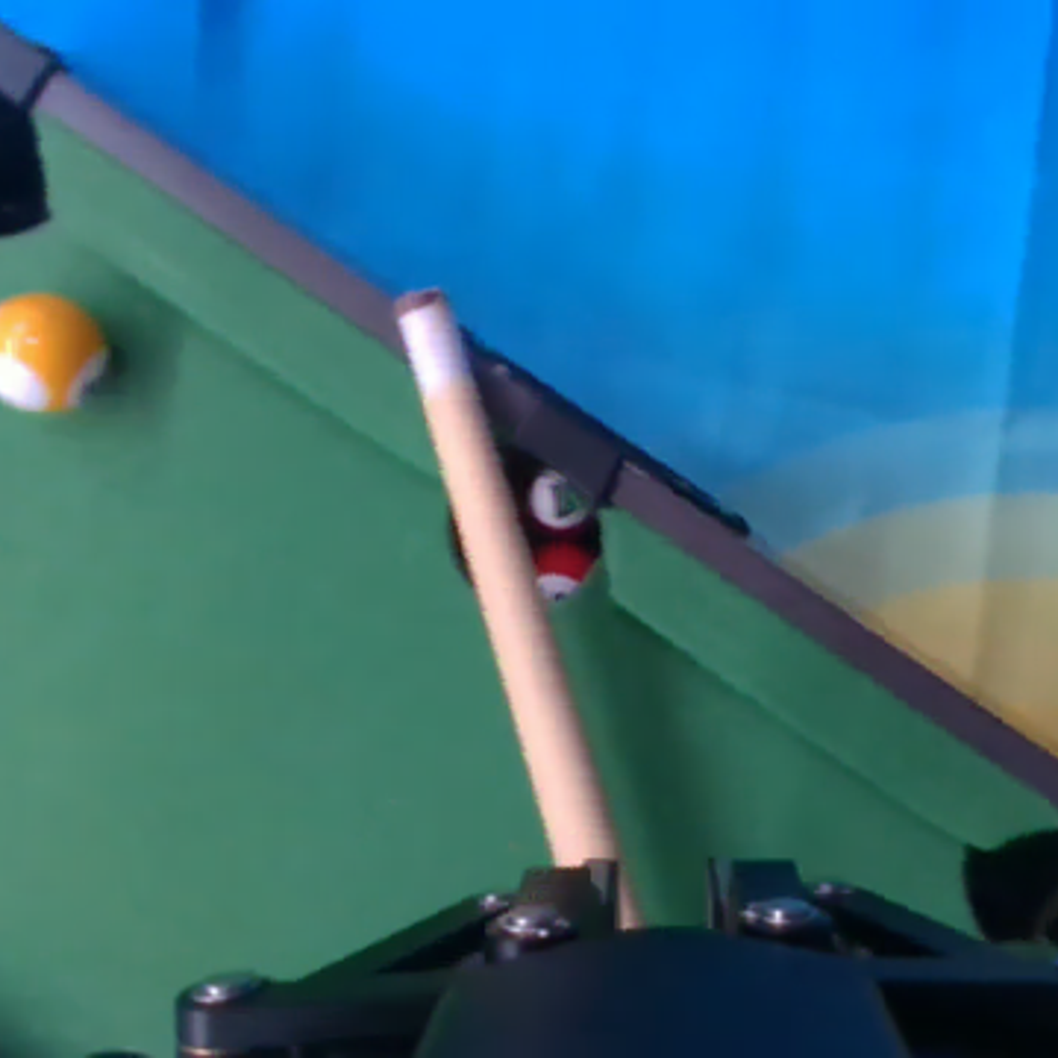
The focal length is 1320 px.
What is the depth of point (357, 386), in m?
0.281
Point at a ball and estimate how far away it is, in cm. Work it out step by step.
Position in the image: (42, 354)
Edges: (41, 295), (41, 412)
Apparent size = 412 - 295 = 117 px
Real size ≈ 2.4 cm
Depth = focal length × real size / apparent size = 1320 × 2.4 / 117 = 27.1 cm
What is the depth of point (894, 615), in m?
0.351
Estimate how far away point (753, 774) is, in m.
0.300
